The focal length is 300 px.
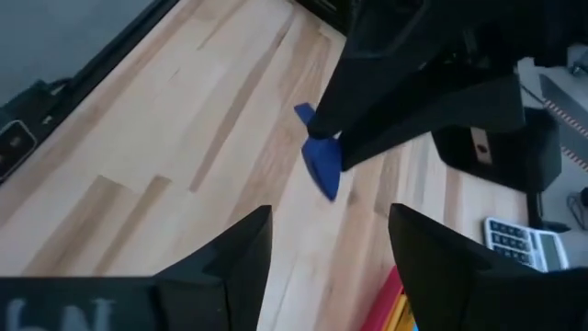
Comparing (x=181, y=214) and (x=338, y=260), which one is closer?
(x=181, y=214)

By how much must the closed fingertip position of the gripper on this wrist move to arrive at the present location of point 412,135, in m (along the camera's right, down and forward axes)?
(0.038, -0.032, 0.016)

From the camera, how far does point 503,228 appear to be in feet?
1.73

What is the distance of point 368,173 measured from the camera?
0.45 m

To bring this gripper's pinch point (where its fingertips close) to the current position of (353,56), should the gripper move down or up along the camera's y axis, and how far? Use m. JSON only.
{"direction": "up", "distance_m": 0.063}

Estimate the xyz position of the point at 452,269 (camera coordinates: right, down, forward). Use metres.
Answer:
(0.036, 0.024, 0.068)

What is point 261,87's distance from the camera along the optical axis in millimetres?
414

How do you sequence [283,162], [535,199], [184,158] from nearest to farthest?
[184,158], [283,162], [535,199]

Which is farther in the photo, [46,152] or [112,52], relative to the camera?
[112,52]

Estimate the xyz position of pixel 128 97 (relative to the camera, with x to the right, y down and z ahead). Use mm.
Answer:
(-187, -77, 327)

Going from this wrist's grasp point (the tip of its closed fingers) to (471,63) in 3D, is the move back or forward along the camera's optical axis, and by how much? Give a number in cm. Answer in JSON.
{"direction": "forward", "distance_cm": 2.2}

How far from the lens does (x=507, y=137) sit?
0.505 ft

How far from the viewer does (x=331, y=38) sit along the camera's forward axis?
0.52 metres

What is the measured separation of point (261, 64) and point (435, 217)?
36.0cm

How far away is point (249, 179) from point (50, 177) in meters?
0.19

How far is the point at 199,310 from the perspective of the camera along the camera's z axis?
53mm

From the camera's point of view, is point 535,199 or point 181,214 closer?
point 181,214

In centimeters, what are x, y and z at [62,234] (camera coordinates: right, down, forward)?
(-20.6, 5.9, 25.7)

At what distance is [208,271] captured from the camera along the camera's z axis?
0.199ft

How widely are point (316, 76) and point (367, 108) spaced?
14.52 inches

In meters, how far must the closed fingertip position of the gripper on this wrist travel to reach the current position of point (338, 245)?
0.28

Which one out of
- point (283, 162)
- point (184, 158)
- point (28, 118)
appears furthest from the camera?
point (283, 162)

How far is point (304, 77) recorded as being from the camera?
18.03 inches

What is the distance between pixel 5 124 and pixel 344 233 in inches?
13.71

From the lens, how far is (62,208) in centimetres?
26.4

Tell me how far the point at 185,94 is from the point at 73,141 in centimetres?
12.6

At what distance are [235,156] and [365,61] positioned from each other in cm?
26.7
